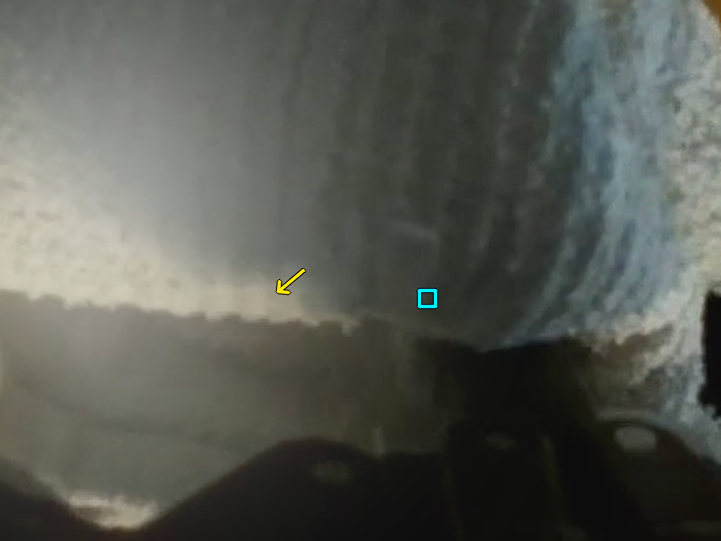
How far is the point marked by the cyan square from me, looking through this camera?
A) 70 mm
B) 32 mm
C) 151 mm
C
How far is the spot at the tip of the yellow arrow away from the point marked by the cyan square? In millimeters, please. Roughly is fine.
19 mm
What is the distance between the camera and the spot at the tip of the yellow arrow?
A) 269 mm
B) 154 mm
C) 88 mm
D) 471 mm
B
